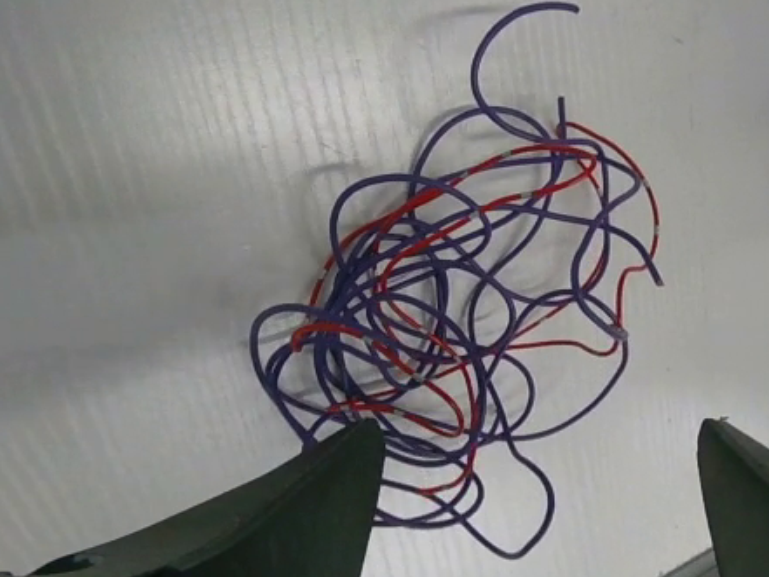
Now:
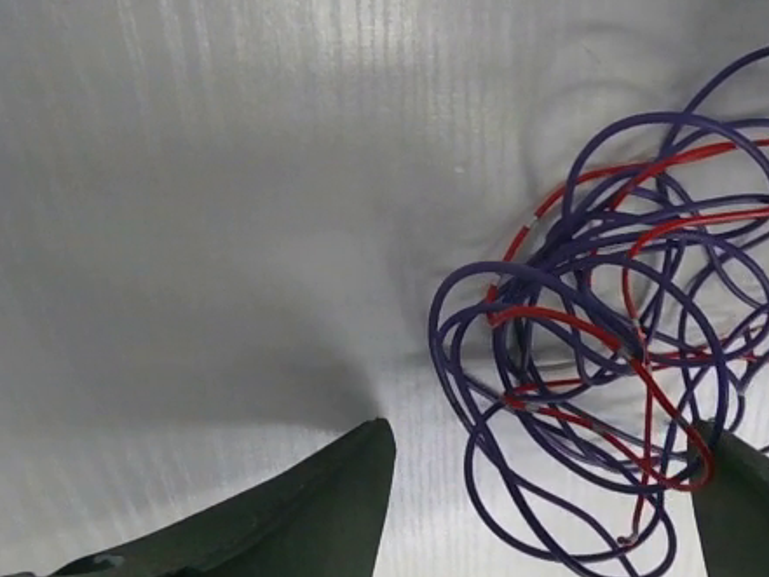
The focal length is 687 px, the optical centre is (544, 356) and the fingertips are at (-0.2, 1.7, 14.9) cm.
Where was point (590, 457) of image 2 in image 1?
[416, 448]
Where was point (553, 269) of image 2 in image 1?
[347, 307]
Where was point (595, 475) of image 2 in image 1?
[416, 458]
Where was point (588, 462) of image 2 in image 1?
[414, 452]
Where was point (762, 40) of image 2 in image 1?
[462, 107]
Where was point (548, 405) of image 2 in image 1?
[371, 411]
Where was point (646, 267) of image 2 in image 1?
[406, 296]
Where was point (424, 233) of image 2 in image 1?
[233, 298]
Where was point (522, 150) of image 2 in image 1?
[295, 224]
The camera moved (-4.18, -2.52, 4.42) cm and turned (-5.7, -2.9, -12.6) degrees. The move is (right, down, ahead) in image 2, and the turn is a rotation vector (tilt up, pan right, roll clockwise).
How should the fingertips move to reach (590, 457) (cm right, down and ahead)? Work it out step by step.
Match in image 1: (416, 448)
Lens distortion: small
Corrected for the turn = (416, 448) rotated by (5.7, 2.9, 12.6) degrees = (443, 353)
Parallax in x = 443 - 590 = -147 px
Pixels from centre = 443 - 544 = -101 px
Depth = (focal length * move right - pixels from centre * move ahead) / parallax = (687 * (-4.18) - (-101) * 4.42) / (-147) = (-2871.66 - (-446.42)) / (-147) = -2425.24 / (-147) = 16.5 cm
Right of the camera = (x - centre x) * depth / focal length = (590 - 544) * 16.5 / 687 = 1.1 cm
Down from the camera = (y - centre y) * depth / focal length = (457 - 356) * 16.5 / 687 = 2.4 cm
From the fingertips = (right, down, depth) - fingertips = (1.1, 2.4, 16.5) - (-0.2, 1.7, 14.9) = (1.3, 0.7, 1.6) cm
Would the fingertips close on that exact spot? maybe
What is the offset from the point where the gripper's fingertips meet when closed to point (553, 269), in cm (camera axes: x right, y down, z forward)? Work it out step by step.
Match in image 1: (347, 307)
Lens distortion: small
Corrected for the turn = (347, 307) rotated by (5.7, 2.9, 12.6) degrees = (404, 201)
Parallax in x = 404 - 553 = -149 px
Pixels from centre = 404 - 544 = -140 px
Depth = (focal length * move right - pixels from centre * move ahead) / parallax = (687 * (-4.18) - (-140) * 4.42) / (-149) = (-2871.66 - (-618.8)) / (-149) = -2252.86 / (-149) = 15.1 cm
Right of the camera = (x - centre x) * depth / focal length = (553 - 544) * 15.1 / 687 = 0.2 cm
Down from the camera = (y - centre y) * depth / focal length = (269 - 356) * 15.1 / 687 = -1.9 cm
From the fingertips = (right, down, depth) - fingertips = (0.2, -1.9, 15.1) - (-0.2, 1.7, 14.9) = (0.4, -3.6, 0.2) cm
Would the fingertips close on that exact spot? no
